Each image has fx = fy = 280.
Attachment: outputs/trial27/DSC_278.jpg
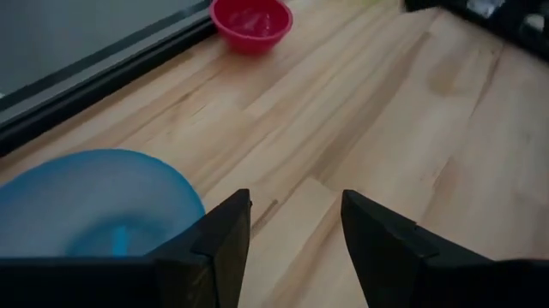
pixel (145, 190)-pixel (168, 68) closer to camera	pixel (145, 190)
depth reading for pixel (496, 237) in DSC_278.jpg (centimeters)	33
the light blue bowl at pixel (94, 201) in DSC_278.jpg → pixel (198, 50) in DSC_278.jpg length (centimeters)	25
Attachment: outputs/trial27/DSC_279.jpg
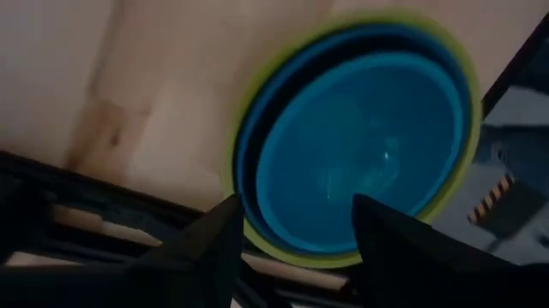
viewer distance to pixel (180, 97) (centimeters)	23
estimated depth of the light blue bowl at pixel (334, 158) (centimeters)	23
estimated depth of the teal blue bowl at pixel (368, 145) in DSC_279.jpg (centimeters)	23
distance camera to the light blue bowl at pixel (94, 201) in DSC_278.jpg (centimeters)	28
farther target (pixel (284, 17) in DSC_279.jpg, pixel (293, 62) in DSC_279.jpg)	pixel (284, 17) in DSC_279.jpg
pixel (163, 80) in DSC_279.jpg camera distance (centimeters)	22
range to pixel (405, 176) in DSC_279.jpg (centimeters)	24
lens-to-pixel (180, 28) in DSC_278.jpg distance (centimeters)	40
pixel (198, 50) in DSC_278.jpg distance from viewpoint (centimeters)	41
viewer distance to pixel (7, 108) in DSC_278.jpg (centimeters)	30
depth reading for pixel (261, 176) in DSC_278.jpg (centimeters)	32
